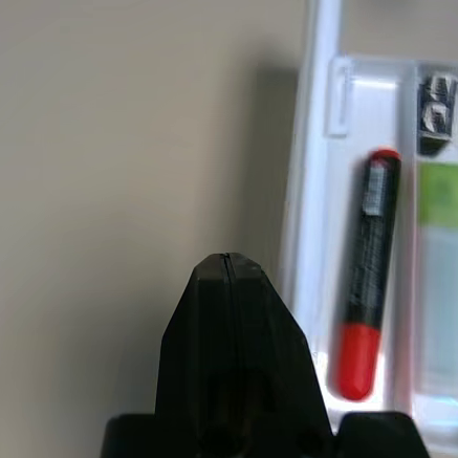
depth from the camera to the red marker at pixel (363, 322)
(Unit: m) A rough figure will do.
0.18 metres.

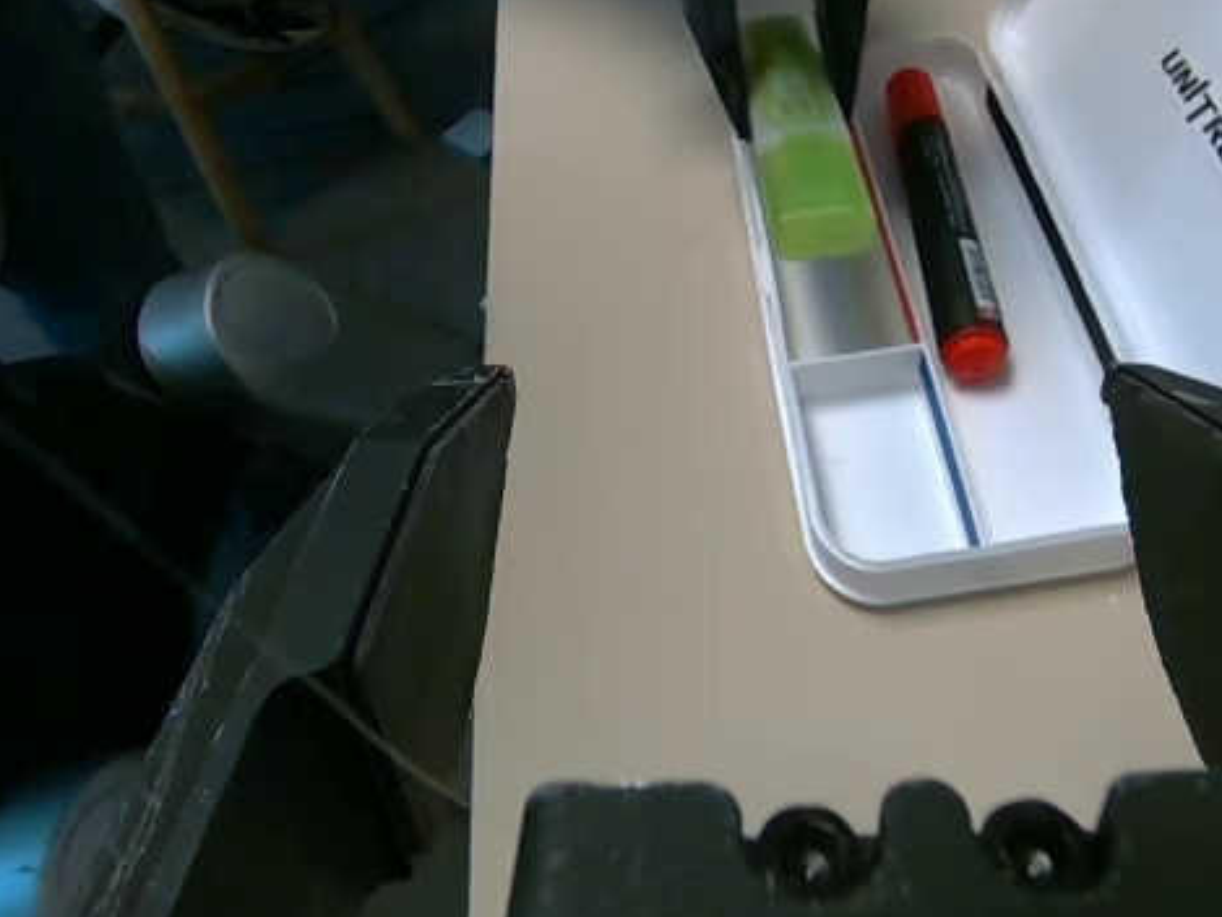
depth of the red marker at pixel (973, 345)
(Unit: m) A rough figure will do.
0.27 metres.

